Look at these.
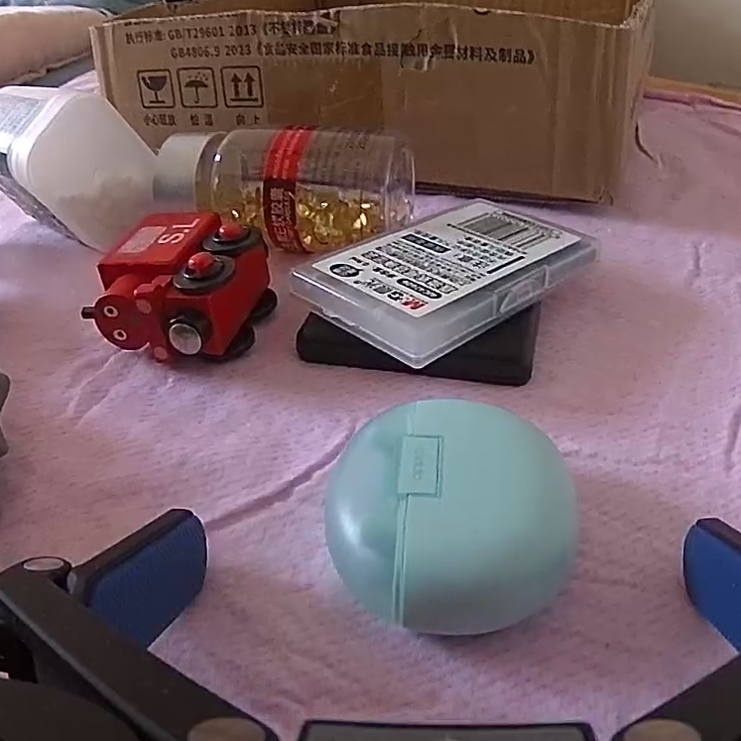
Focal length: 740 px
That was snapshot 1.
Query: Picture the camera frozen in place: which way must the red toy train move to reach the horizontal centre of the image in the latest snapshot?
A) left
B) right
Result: B) right
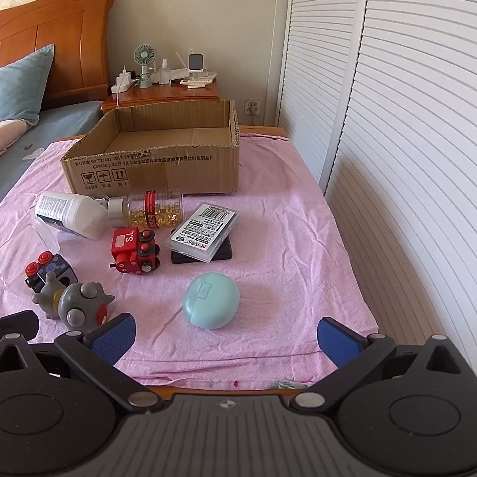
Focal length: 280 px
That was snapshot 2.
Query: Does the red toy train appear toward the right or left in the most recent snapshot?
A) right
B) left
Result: B) left
